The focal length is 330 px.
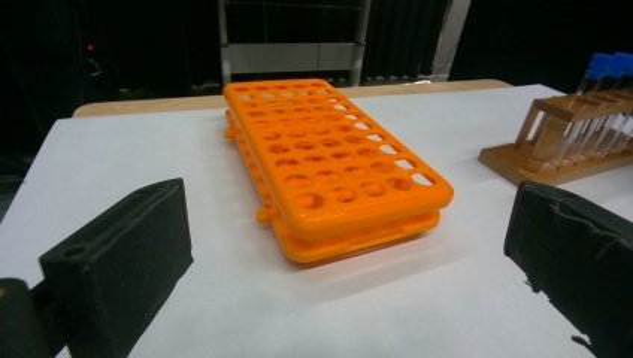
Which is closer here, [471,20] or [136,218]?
[136,218]

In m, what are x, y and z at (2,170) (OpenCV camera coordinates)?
(-1.107, -0.031, 1.134)

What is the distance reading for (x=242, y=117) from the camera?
298 millimetres

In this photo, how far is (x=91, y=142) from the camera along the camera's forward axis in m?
0.33

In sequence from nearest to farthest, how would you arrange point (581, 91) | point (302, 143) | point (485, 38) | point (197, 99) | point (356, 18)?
1. point (302, 143)
2. point (581, 91)
3. point (197, 99)
4. point (485, 38)
5. point (356, 18)

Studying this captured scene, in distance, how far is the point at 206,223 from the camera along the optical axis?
25.0 centimetres

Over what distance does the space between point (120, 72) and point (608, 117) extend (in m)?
2.10

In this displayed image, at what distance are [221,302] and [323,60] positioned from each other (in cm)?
181.2

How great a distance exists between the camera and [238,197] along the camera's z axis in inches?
11.00

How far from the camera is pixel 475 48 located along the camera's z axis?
1.40m

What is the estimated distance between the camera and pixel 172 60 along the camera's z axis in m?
1.55

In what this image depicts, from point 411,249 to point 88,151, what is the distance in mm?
317

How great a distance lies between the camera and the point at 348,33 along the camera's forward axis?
216.9 cm

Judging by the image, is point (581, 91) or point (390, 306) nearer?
point (390, 306)

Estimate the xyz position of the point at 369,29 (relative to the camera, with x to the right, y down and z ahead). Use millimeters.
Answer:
(370, -1056, 2264)

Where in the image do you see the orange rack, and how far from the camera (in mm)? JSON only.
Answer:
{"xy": [336, 160], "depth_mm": 252}

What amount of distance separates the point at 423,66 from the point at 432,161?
251.7 centimetres

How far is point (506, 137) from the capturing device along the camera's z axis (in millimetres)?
423
